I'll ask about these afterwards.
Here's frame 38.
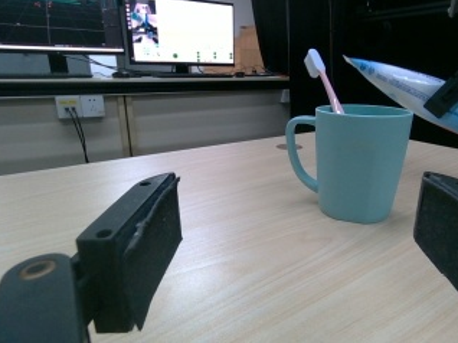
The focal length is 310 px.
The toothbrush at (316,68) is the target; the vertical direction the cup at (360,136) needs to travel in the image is up.
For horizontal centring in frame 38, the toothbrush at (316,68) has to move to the left.
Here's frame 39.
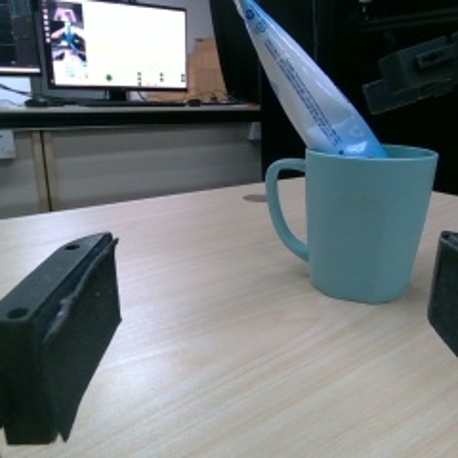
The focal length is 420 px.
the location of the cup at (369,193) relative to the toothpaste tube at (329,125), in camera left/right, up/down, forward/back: 1.7 cm to the right, 5.2 cm down and 3.5 cm back
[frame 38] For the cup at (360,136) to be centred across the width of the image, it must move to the left.
